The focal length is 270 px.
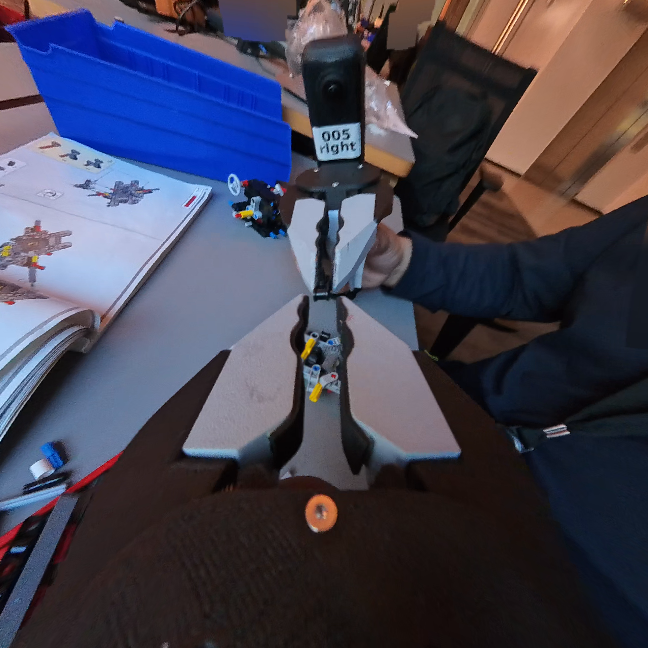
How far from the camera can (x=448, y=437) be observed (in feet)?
0.219

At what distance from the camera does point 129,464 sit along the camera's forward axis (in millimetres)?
61

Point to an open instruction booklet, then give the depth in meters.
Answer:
[87, 227], 0.264 meters

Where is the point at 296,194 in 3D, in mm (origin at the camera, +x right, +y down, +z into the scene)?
(-23, -111, 232)

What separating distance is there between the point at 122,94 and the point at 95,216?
0.505ft

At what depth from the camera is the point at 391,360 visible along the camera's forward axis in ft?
0.297

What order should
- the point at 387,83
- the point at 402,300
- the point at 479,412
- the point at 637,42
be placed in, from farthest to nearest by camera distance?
1. the point at 637,42
2. the point at 387,83
3. the point at 402,300
4. the point at 479,412

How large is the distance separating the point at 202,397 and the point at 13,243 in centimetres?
28.6

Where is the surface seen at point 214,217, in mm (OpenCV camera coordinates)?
(-140, -136, 348)

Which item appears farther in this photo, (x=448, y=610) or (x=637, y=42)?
(x=637, y=42)

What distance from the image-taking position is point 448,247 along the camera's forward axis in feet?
1.154

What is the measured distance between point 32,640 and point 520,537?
80mm

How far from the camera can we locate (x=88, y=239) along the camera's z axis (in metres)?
0.257

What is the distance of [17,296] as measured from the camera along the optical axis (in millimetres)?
172

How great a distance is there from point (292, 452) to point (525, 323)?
2015 mm

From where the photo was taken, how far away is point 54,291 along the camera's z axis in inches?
8.42

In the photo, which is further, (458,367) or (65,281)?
(458,367)

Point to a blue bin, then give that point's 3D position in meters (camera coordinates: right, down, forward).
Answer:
(158, 105), at (-0.197, -0.259, 0.322)

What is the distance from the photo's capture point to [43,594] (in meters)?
0.124
